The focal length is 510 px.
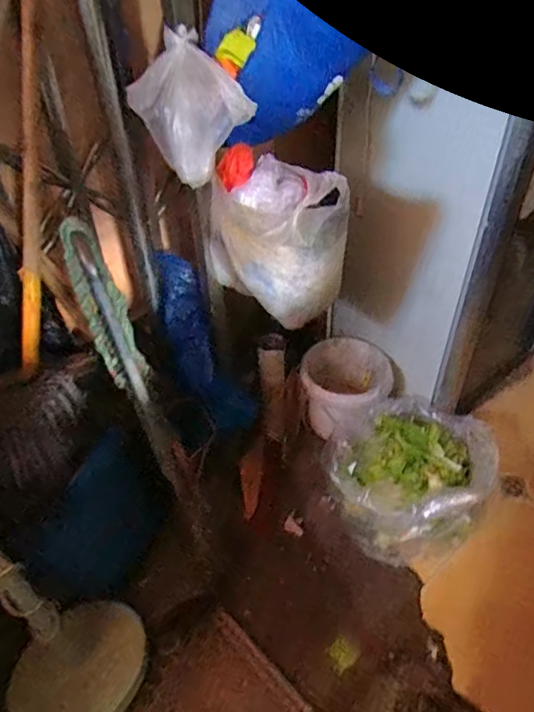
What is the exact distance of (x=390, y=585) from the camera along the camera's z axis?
1254 millimetres

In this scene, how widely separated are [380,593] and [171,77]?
1.210 meters

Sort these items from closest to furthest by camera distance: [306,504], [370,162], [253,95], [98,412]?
[253,95] < [98,412] < [370,162] < [306,504]

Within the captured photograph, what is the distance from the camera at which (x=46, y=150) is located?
41.11 inches

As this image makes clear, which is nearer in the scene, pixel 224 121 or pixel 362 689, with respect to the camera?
pixel 224 121

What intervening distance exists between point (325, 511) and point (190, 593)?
428 millimetres

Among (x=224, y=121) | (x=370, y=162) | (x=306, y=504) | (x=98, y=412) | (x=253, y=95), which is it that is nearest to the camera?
(x=224, y=121)

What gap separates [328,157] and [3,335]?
93.3 centimetres

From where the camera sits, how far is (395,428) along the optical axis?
1.415m

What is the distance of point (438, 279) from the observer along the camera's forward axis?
1.334 m

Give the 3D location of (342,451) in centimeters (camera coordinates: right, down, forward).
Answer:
(20.1, 25.1, 135.7)

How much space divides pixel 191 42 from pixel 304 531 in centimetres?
120.1

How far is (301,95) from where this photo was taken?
994 mm

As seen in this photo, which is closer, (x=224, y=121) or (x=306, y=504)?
(x=224, y=121)

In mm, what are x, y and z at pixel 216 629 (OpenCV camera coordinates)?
(-120, 648, 1218)

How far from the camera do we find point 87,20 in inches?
33.75

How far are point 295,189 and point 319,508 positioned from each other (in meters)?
0.901

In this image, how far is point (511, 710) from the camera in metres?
1.118

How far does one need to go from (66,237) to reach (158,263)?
1.434ft

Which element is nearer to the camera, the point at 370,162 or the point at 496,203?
the point at 496,203

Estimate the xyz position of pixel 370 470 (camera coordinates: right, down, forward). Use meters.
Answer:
(0.274, 0.304, 1.358)

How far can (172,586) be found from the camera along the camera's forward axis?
4.020ft

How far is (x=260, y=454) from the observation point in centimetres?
154.7
